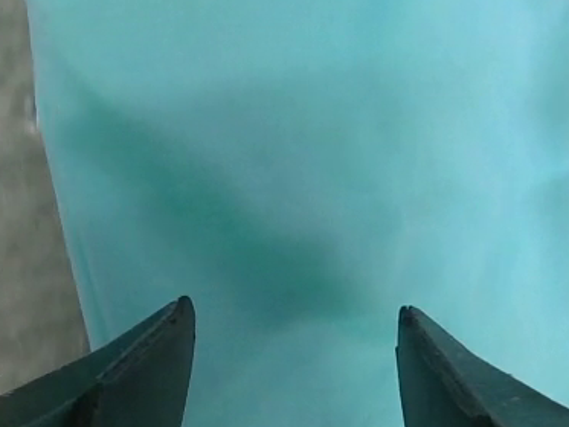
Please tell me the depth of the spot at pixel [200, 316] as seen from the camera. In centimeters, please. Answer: Somewhere near 19.6 centimeters.
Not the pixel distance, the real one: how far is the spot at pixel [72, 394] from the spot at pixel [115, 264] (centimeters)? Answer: That's roughly 10.2 centimeters.
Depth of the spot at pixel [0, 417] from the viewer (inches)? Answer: The camera is 3.1 inches from the spot at pixel [0, 417].
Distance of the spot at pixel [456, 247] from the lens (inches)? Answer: About 9.7 inches.
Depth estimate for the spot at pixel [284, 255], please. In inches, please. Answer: I'd say 8.2 inches.
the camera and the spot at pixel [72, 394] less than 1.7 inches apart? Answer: nope
